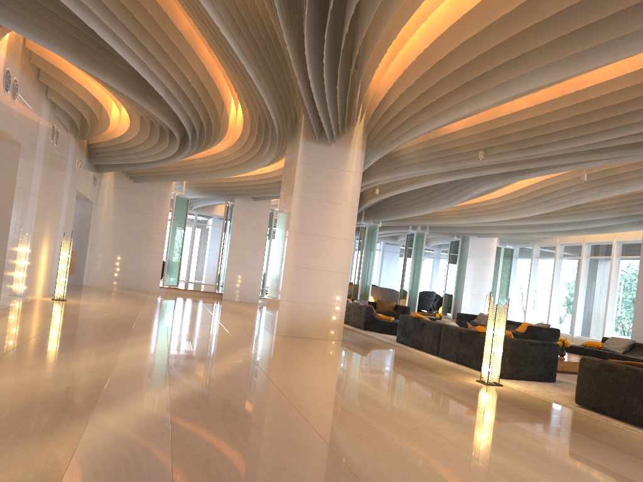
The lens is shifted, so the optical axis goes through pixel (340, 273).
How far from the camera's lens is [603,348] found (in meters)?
12.0

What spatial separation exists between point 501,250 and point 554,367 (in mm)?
15456

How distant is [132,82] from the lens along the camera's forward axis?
8419 mm

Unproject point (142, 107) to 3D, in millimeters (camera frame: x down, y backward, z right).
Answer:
(-2792, -9354, -3325)

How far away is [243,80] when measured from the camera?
8.14m

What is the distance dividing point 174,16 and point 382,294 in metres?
18.1

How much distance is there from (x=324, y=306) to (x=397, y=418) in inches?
221

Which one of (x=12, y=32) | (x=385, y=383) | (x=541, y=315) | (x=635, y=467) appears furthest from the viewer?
(x=541, y=315)

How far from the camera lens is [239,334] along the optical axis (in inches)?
366

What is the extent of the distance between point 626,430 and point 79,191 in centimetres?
1387

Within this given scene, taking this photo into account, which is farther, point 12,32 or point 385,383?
point 12,32

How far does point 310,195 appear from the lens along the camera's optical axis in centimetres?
1005

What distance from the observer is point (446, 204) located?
15.6 meters

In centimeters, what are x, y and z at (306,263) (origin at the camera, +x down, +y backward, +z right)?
(-17, -1006, -63)

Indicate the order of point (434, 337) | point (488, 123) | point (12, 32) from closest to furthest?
1. point (12, 32)
2. point (488, 123)
3. point (434, 337)

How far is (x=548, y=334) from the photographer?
14104 millimetres

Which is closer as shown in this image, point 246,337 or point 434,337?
point 246,337

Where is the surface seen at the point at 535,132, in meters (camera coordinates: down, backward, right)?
(-2.16, -8.55, 2.99)

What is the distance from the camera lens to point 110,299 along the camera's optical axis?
13.2 meters

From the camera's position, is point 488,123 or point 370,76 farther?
point 488,123

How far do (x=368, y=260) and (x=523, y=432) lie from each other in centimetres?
1683

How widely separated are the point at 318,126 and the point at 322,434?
6623 mm

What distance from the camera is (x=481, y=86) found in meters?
6.76
